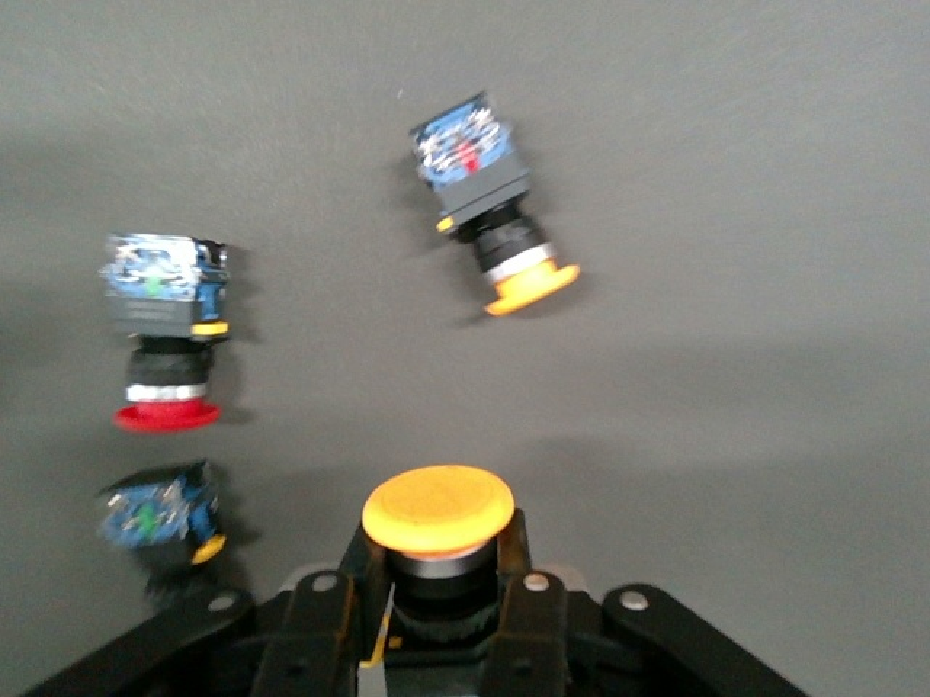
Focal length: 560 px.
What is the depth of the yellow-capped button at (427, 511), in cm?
14.8
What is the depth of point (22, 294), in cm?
24.2
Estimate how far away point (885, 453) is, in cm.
25.5
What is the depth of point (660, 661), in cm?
9.4
